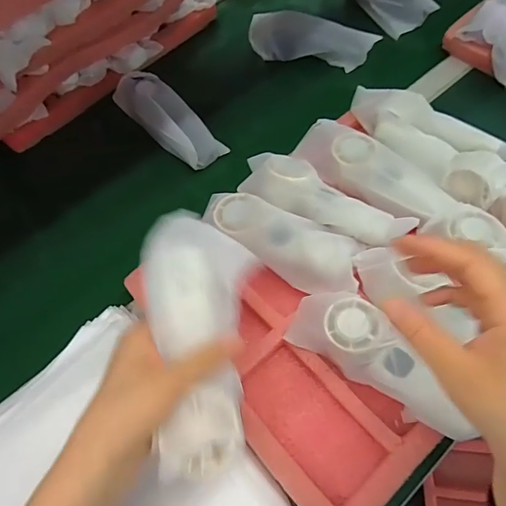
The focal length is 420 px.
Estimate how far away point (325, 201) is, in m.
0.450
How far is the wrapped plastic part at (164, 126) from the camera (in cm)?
60.7
